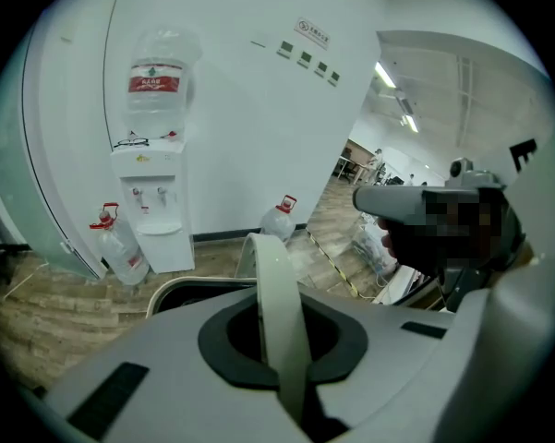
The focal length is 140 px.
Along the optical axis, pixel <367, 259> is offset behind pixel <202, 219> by 479 millimetres.
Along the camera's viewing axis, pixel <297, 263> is 1194 millimetres out.
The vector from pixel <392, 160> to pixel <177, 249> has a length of 6391 millimetres.
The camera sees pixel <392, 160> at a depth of 4046 millimetres.
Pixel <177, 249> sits 686 millimetres from the camera.
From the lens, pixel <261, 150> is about 805 millimetres away.
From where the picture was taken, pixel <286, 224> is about 979 millimetres away.
